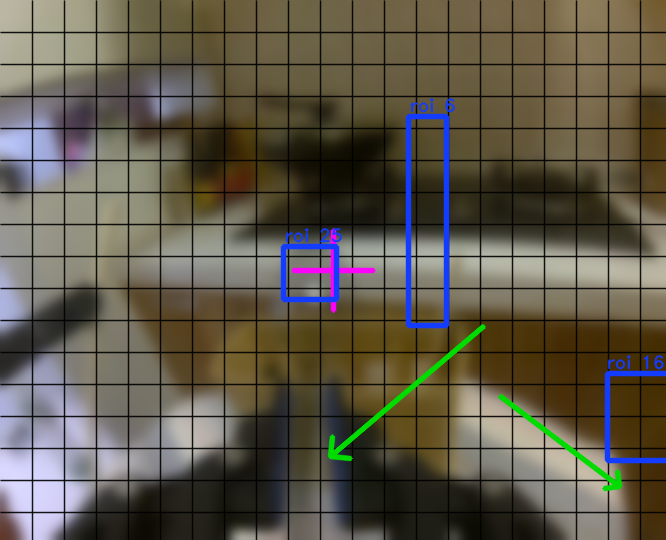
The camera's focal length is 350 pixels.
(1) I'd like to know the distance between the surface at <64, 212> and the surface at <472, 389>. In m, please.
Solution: ~0.843 meters
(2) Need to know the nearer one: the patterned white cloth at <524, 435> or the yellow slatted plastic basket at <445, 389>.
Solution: the yellow slatted plastic basket
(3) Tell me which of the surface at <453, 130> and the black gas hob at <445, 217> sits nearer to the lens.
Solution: the black gas hob at <445, 217>
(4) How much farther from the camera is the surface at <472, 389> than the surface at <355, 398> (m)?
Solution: ~0.144 meters
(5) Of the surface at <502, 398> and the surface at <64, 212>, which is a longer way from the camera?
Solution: the surface at <64, 212>
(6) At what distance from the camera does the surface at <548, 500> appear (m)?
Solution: ~0.205 meters
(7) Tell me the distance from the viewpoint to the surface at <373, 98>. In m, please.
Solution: ~0.878 meters
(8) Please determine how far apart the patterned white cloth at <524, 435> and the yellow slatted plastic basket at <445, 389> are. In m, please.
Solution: ~0.178 meters
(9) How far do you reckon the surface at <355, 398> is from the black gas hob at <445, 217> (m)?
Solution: ~0.401 meters
